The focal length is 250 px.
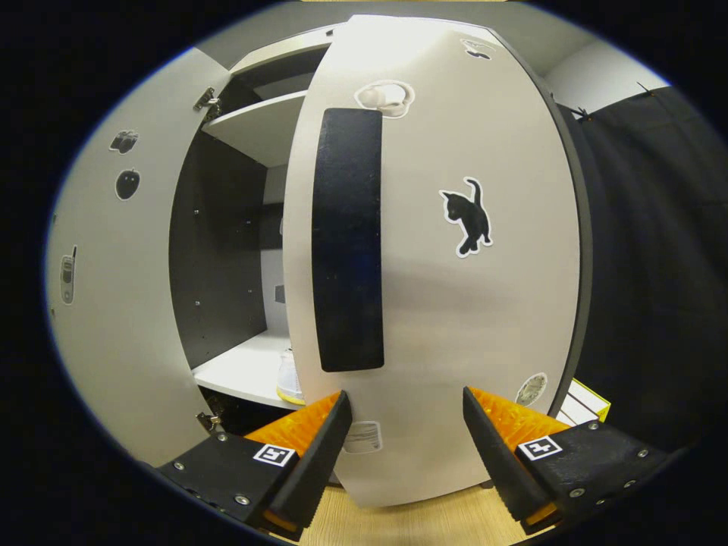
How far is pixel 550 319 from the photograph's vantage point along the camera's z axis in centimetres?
15.9

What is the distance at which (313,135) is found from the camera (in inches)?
5.29

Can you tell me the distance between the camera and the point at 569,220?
6.07 inches

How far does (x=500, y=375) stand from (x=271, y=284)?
52.9 cm

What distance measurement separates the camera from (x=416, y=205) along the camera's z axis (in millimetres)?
144

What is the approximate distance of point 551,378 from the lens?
166mm

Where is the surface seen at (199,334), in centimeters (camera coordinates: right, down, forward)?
(-29.1, 11.6, 33.8)

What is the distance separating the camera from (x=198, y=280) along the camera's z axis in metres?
0.348

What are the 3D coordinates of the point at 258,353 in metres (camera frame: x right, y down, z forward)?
(-0.209, 0.173, 0.415)

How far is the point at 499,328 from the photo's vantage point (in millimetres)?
154

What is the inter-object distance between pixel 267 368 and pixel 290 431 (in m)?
0.304

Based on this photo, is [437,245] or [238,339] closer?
[437,245]

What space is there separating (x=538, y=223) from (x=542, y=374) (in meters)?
0.161

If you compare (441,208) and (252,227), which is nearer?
(441,208)

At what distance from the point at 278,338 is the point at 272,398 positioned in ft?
0.830

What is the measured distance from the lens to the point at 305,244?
14.0 cm

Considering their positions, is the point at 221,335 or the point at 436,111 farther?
the point at 221,335
